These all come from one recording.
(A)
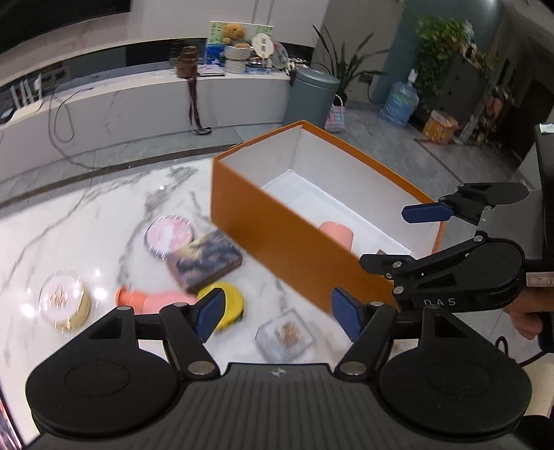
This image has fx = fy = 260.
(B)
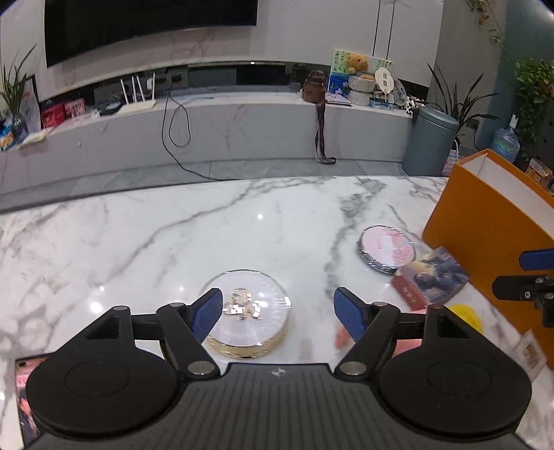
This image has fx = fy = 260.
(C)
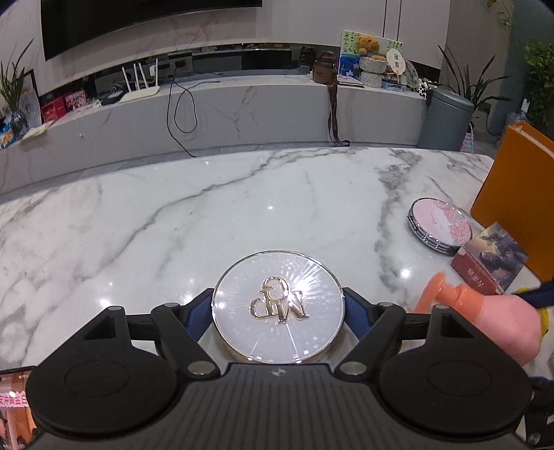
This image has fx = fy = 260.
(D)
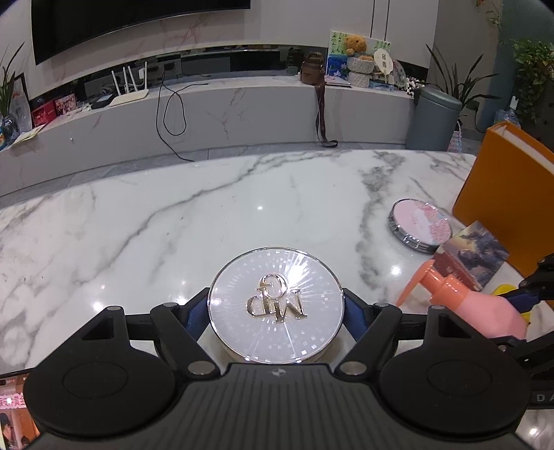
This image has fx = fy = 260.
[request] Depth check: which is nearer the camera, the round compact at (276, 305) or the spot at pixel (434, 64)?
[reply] the round compact at (276, 305)
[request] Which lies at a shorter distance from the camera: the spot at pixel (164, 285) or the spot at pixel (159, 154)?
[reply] the spot at pixel (164, 285)
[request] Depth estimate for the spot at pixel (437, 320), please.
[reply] 0.076 meters
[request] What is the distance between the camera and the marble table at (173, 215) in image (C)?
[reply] 0.228 meters
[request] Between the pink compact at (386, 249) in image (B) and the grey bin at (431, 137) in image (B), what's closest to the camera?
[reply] the pink compact
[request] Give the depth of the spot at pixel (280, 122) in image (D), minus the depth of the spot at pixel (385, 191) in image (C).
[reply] 0.907 meters
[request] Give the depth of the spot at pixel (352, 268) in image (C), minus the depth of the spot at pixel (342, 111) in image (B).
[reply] -0.994 meters
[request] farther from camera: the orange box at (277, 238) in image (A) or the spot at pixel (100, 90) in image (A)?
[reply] the spot at pixel (100, 90) in image (A)
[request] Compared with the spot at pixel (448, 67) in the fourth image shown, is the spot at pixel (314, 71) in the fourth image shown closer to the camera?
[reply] yes
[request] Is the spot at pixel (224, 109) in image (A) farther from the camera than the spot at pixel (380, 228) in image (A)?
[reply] yes
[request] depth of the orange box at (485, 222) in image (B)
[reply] 0.220 meters
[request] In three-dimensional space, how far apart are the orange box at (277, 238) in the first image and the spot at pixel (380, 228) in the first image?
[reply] 0.241 meters
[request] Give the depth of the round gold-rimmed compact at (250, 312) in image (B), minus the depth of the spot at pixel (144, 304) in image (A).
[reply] -0.051 meters
